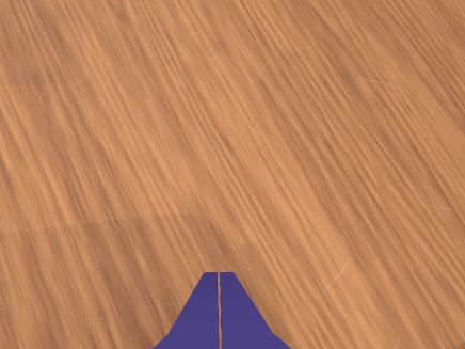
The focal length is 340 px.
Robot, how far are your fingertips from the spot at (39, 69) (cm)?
9 cm
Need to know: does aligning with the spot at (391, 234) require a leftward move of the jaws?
No
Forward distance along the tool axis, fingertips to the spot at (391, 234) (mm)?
20 mm
